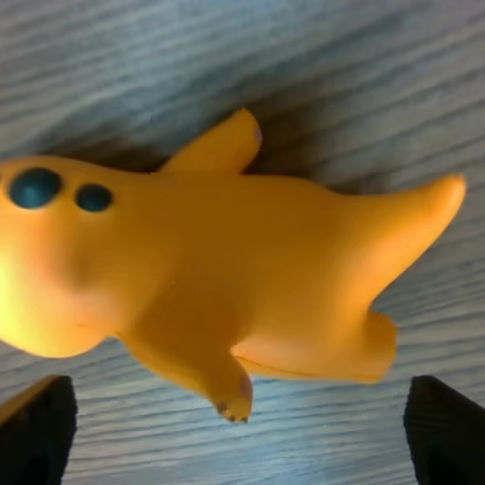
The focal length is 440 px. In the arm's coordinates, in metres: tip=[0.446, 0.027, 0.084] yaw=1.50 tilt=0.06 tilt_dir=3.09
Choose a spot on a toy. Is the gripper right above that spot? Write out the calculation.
Toy: pixel (224, 267)
Where the gripper would land: (232, 395)
Offset right in the picture ≈ -0.002 m
Offset up in the picture ≈ 0.019 m
Picture right, in the arm's axes = (cos(yaw), sin(yaw)) = (cos(1.50), sin(1.50)) = (0.071, 0.997)
Picture up, in the arm's axes = (-sin(yaw), cos(yaw)) = (-0.997, 0.071)
Move = offset right × picture right + offset up × picture up = -0.002 × (0.071, 0.997) + 0.019 × (-0.997, 0.071) = (-0.019, -0.001) m
Target = tip + move = (0.446, 0.027) + (-0.019, -0.001) = (0.427, 0.026) m
Length of the move = √((-0.019)² + (-0.001)²) = 0.019 m
Lined up (within 0.02 m)? 0.019 < 0.02, so yes
